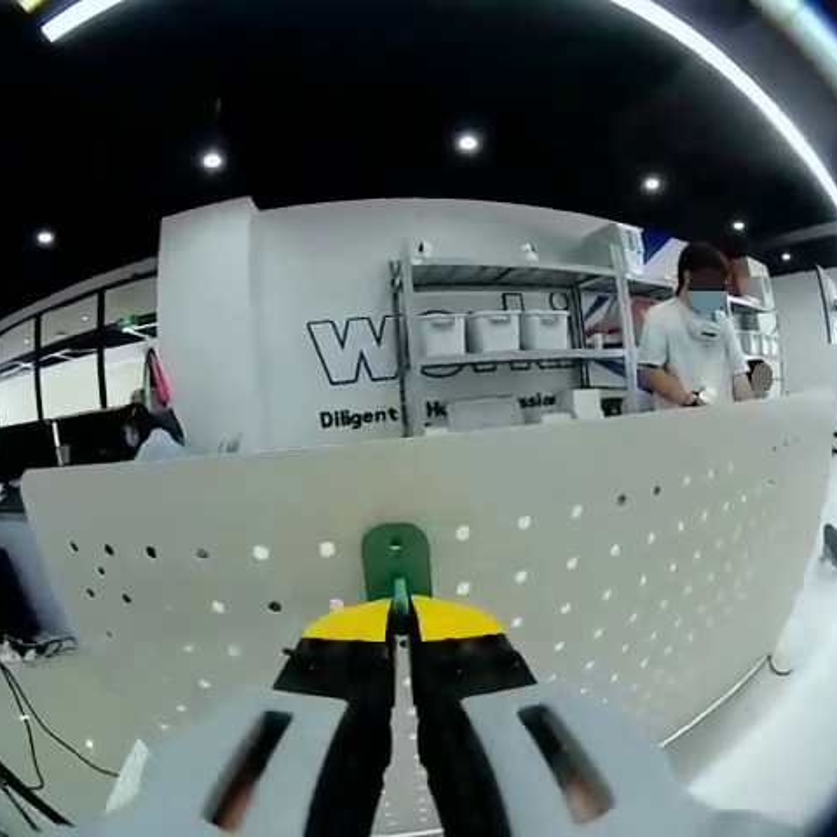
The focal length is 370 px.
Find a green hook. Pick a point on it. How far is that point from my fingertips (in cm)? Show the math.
Where the fingertips would meet: at (387, 569), depth ≈ 12.4 cm
Green hook: at (394, 565), depth ≈ 12.8 cm
Forward = object depth − fingertip depth = 12.8 − 12.4 = 0.4 cm
Right of the fingertips ≈ 0.3 cm
Down from the fingertips ≈ 0.0 cm
Total distance = √(forward² + right² + down²) = √(0.4² + 0.3² + 0.0²) = 0.5 cm
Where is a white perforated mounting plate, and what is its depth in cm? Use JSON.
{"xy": [612, 558], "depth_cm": 14.6}
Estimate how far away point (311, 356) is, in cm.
248.8
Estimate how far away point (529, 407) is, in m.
2.647
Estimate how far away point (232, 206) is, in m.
2.071
